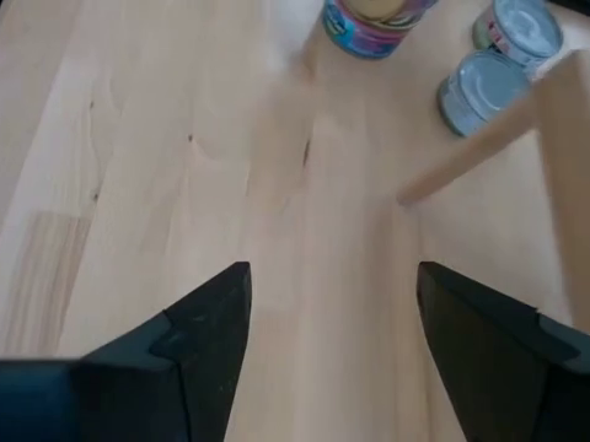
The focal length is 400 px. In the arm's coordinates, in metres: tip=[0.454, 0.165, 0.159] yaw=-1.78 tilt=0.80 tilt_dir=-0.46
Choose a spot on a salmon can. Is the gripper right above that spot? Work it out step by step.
Salmon can: pixel (515, 28)
Where the gripper would land: (247, 349)
Error right in the image ≈ 0.239 m
Error up in the image ≈ 0.301 m
Image right, in the arm's axes = (cos(yaw), sin(yaw)) = (cos(-1.78), sin(-1.78)) = (-0.208, -0.978)
Image up, in the arm's axes = (-sin(yaw), cos(yaw)) = (0.978, -0.208)
Move = error right × image right + error up × image up = 0.239 × (-0.208, -0.978) + 0.301 × (0.978, -0.208) = (0.245, -0.296) m
New position = tip + move = (0.454, 0.165) + (0.245, -0.296) = (0.699, -0.131) m
Length of the move = √(0.245² + (-0.296)²) = 0.384 m
Lined up (within 0.02 m)? 0.384 ≥ 0.02, so no
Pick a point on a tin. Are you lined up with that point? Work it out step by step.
Tin: pixel (488, 80)
Where the gripper would land: (247, 349)
Error right in the image ≈ 0.197 m
Error up in the image ≈ 0.232 m
Image right, in the arm's axes = (cos(yaw), sin(yaw)) = (cos(-1.78), sin(-1.78)) = (-0.208, -0.978)
Image up, in the arm's axes = (-sin(yaw), cos(yaw)) = (0.978, -0.208)
Move = error right × image right + error up × image up = 0.197 × (-0.208, -0.978) + 0.232 × (0.978, -0.208) = (0.186, -0.241) m
New position = tip + move = (0.454, 0.165) + (0.186, -0.241) = (0.640, -0.076) m
Length of the move = √(0.186² + (-0.241)²) = 0.304 m
Lined up (within 0.02 m)? 0.304 ≥ 0.02, so no
